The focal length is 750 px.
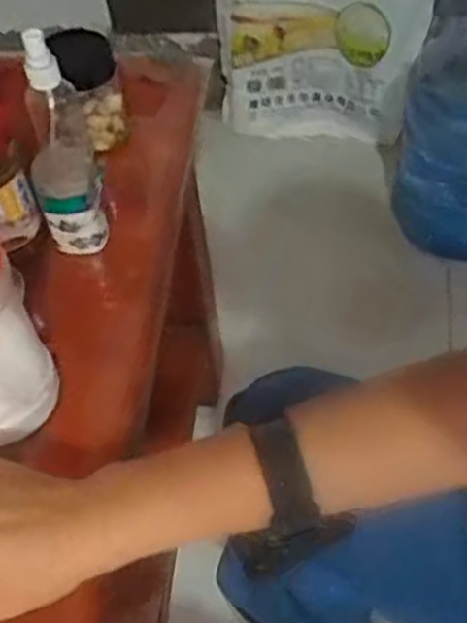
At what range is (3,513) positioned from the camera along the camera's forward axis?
367 mm

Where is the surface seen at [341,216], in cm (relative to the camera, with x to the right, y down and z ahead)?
(19.6, -16.7, 137.9)

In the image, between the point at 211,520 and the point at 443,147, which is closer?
the point at 211,520

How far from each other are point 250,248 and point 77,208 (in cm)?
76.0

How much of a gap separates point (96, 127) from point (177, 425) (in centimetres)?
38.3

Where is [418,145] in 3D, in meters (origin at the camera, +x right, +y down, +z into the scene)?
(0.269, -0.236, 1.109)

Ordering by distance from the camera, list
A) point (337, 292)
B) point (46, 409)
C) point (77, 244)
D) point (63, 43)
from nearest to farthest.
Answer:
point (46, 409), point (77, 244), point (63, 43), point (337, 292)

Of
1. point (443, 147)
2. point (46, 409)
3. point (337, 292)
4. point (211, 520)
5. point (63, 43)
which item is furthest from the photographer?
point (337, 292)

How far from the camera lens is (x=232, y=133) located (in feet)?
4.701

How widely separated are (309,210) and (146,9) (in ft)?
1.565

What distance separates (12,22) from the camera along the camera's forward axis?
171.9 cm

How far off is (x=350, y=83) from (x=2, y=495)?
1.172 meters

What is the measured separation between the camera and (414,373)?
0.388m

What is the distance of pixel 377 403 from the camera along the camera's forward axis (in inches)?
14.85

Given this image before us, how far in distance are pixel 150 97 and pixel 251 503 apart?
1.541 ft

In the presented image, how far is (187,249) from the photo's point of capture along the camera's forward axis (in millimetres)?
886

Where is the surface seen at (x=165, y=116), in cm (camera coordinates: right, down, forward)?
(-6.3, -18.1, 74.4)

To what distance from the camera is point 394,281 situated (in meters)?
1.345

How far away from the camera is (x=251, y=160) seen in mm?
1396

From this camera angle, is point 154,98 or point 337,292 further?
point 337,292

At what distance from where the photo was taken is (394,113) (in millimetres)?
1404

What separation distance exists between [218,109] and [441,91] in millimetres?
503

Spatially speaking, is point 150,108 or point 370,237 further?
point 370,237
